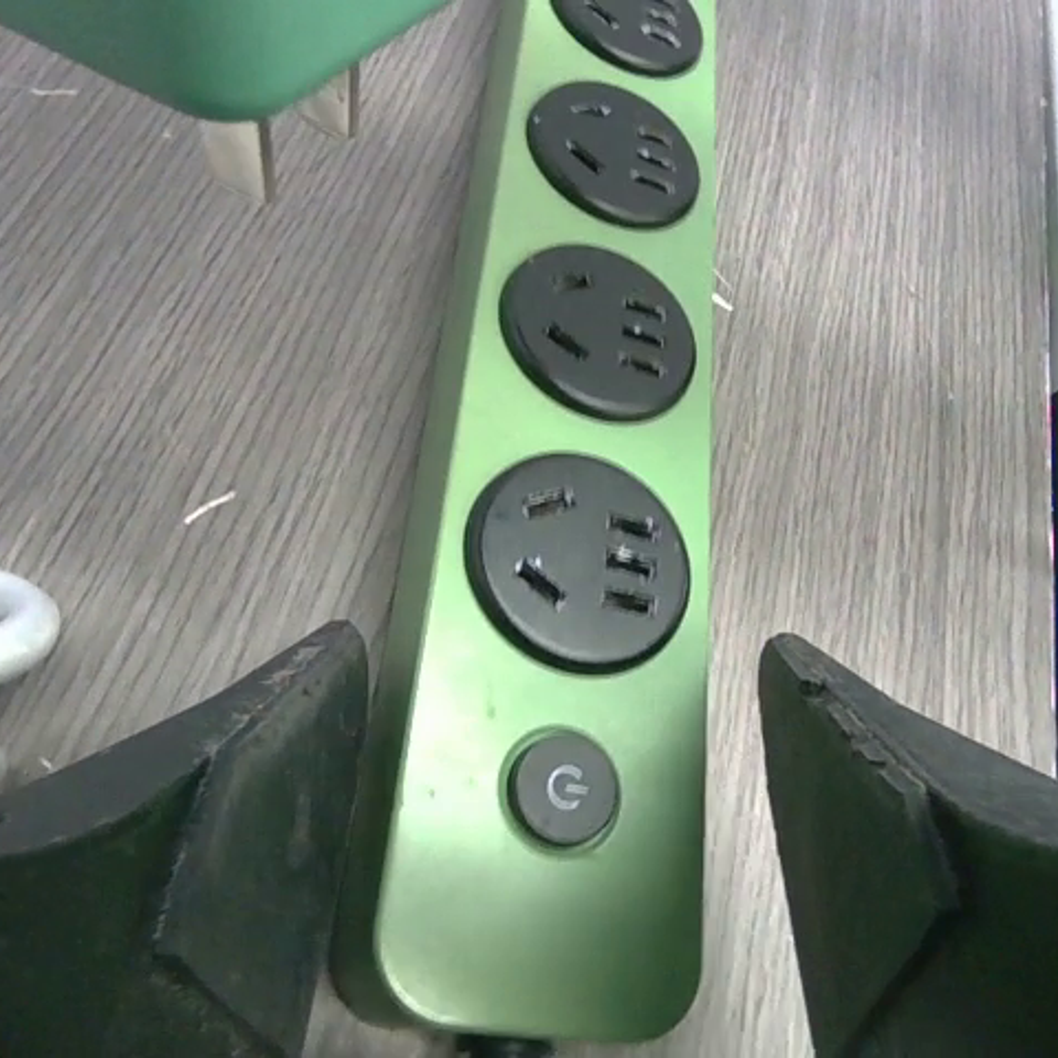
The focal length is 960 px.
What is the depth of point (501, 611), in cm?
14.0
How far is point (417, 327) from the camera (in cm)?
19.1
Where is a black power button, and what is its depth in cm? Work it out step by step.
Position in the image: (565, 787)
Edge pixels: (525, 751), (604, 830)
Span in the image = √((604 - 525)² + (830 - 751)²) = 112 px
Actual span ≈ 1.6 cm
Distance = focal length × actual span / span in the image = 960 × 1.6 / 112 = 13.7 cm
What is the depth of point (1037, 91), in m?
0.319
